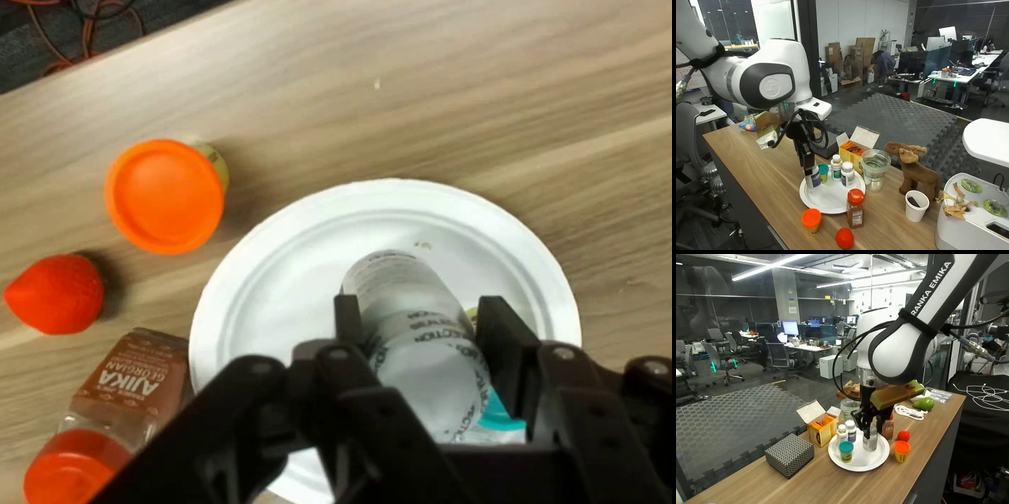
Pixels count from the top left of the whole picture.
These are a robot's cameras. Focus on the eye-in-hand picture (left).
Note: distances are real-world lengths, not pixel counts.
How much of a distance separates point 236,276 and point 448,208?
114 mm

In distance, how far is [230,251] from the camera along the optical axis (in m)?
0.269

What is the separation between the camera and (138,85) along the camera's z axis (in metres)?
0.265

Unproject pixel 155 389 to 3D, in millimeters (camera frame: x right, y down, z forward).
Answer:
(-91, 69, 261)

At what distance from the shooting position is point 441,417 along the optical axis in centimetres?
14.9

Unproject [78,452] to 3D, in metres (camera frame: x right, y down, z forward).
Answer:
(-0.105, 0.082, 0.211)

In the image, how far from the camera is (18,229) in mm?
291

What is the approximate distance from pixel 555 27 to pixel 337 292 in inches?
6.80

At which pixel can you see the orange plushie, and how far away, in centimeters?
[54, 294], 25.9 centimeters

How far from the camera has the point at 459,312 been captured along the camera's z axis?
0.165m

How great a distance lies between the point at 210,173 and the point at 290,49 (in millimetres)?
81

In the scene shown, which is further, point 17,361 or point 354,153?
point 17,361

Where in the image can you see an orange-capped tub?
(166,196)

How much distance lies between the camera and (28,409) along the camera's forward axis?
1.086 feet

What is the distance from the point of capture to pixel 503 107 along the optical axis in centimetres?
26.6

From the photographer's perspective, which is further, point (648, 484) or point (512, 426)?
point (512, 426)

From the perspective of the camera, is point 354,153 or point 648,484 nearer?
point 648,484

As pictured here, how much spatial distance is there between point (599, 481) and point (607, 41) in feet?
0.793

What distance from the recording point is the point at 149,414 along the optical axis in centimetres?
24.6
